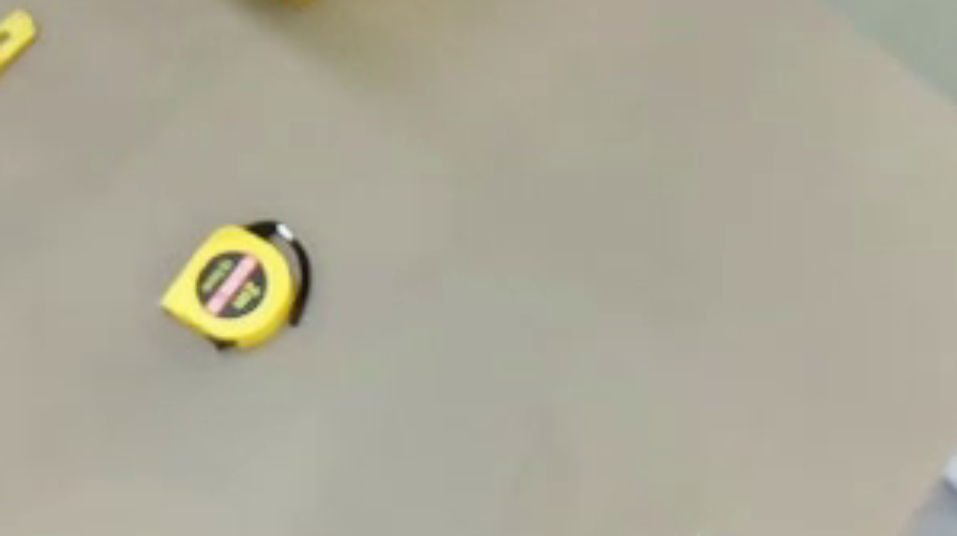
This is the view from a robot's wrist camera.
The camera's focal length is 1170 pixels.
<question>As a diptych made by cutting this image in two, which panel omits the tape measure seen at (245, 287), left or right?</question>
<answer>right</answer>
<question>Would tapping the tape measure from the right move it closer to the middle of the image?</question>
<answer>no</answer>
